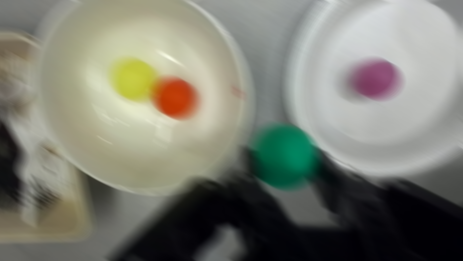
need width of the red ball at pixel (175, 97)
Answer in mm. 39 mm
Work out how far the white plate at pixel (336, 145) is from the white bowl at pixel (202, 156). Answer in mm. 156 mm
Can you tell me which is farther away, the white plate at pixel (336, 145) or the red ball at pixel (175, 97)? The white plate
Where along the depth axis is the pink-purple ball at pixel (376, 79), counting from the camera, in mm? 253 mm
